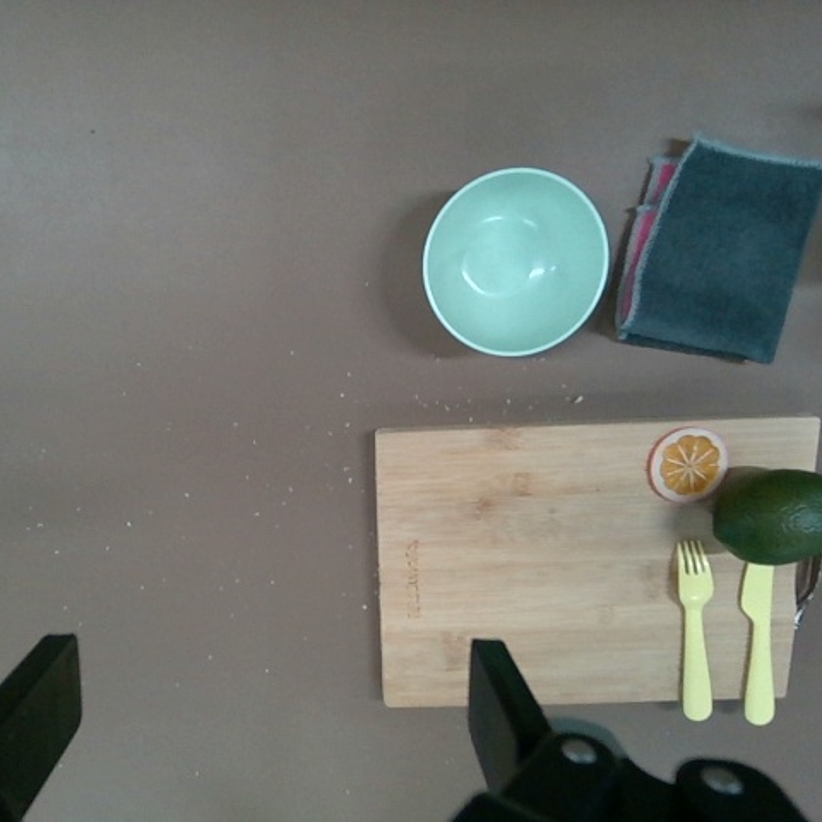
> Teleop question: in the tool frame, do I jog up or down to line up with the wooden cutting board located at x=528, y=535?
down
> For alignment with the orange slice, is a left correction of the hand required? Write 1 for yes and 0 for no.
0
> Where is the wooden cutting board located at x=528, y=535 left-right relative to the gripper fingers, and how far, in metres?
right: 0.170 m
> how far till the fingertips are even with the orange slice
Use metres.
0.323 m
